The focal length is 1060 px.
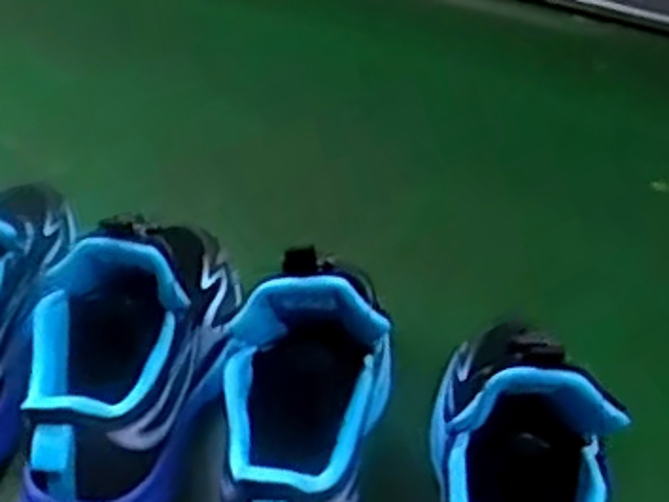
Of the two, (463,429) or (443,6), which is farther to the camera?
(443,6)

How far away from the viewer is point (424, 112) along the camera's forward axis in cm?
106.9

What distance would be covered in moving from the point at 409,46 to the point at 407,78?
0.033 m

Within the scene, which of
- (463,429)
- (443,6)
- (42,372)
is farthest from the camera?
(443,6)

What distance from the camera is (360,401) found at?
0.550 metres

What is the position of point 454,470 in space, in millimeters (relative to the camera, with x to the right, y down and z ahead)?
(59, 108, 520)

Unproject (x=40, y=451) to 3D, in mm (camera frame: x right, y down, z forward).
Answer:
(-144, 99, 516)

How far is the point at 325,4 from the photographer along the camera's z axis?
3.737ft

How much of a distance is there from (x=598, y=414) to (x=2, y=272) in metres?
0.346

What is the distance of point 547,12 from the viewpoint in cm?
107.8

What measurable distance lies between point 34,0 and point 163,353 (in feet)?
2.663

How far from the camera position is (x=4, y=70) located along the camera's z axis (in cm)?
101.7

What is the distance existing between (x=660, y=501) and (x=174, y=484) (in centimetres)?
27.9

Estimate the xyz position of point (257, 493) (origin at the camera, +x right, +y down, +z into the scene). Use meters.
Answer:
(-0.037, 0.116, 0.505)

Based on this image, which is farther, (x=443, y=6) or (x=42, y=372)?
(x=443, y=6)

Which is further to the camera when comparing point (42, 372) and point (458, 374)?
point (458, 374)

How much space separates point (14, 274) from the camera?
63.3cm

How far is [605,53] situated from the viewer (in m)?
1.071

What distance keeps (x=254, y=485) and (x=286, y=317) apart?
119 millimetres

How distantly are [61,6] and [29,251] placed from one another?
667 mm

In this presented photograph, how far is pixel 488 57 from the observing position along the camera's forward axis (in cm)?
110.4

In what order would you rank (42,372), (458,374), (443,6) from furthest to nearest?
1. (443,6)
2. (458,374)
3. (42,372)

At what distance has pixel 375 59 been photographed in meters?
1.104
